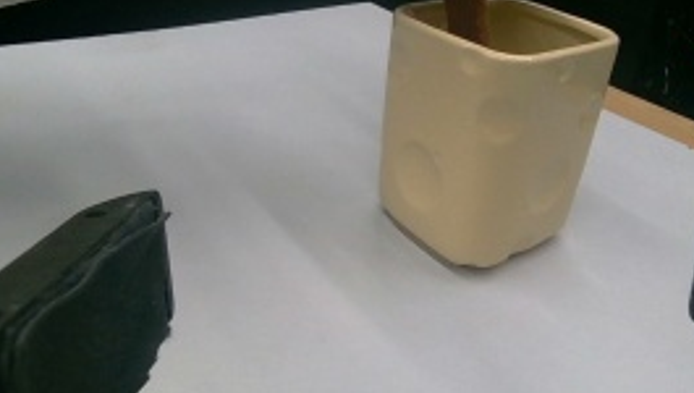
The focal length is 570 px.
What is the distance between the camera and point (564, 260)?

283 millimeters

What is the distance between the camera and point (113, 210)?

84 millimeters

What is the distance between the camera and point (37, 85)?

426 millimeters

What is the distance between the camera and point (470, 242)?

258 millimeters

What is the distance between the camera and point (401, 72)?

255 millimeters

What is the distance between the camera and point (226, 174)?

340 millimeters

